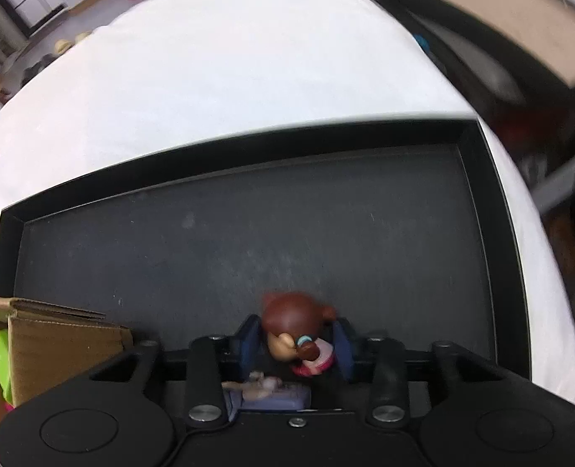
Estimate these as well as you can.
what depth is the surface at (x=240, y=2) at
Close to 30.2 centimetres.
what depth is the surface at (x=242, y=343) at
Close to 10.2 centimetres.
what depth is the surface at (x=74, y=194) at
Close to 20.6 centimetres.
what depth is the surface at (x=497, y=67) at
Close to 21.7 centimetres.
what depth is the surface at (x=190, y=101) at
Close to 23.6 centimetres.
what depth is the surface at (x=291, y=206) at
Close to 18.2 centimetres.
